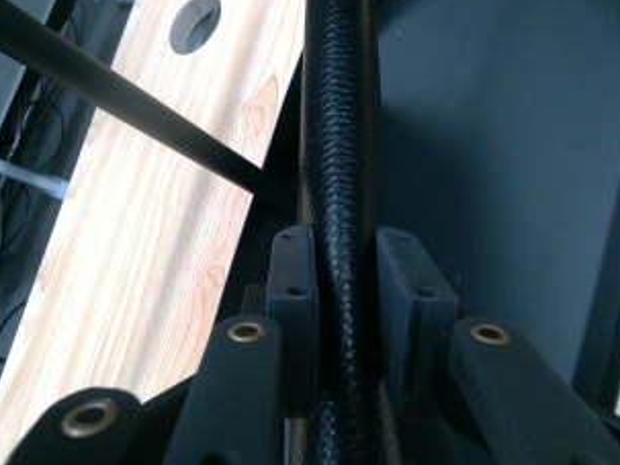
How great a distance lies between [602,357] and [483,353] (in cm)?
12.4

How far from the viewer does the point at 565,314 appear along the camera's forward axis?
167 millimetres

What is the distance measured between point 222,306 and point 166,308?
76mm

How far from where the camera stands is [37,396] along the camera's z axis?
0.989ft

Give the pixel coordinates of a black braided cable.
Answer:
(340, 185)

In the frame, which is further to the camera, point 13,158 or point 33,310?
point 13,158

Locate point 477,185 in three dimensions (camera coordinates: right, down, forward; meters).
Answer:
(0.073, -0.020, 0.195)

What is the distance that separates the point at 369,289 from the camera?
9.7 cm

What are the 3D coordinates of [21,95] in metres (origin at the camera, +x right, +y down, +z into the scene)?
(-1.152, -0.547, 1.737)

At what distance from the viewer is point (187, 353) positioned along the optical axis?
0.815 feet

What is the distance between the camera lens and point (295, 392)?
0.08 metres

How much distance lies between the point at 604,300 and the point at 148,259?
242 mm

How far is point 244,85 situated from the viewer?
0.28 metres

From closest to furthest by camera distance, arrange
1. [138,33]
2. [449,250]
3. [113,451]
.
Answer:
[113,451]
[449,250]
[138,33]

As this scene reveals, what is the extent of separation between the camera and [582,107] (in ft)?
0.60

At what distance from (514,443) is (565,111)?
174 mm

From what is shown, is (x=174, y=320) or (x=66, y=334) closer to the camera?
(x=174, y=320)

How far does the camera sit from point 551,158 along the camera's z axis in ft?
0.60

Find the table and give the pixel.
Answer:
[195, 9]
